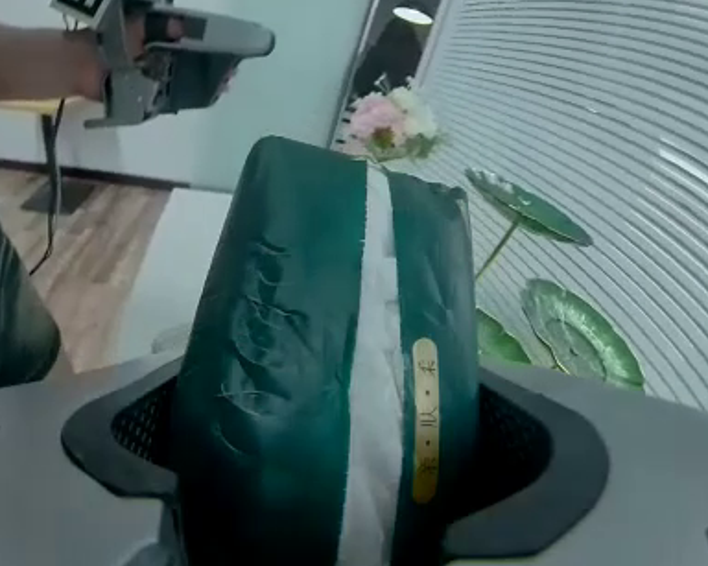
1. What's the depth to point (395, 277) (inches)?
Point (395, 277) sits about 3.5 inches away.
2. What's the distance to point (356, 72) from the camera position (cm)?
139.9 centimeters, roughly.
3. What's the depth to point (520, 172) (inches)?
21.0 inches.
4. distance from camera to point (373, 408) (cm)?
Estimated at 8.1 centimeters.
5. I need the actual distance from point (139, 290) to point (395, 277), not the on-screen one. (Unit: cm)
About 39.9 centimeters.
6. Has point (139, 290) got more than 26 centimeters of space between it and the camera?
Yes.
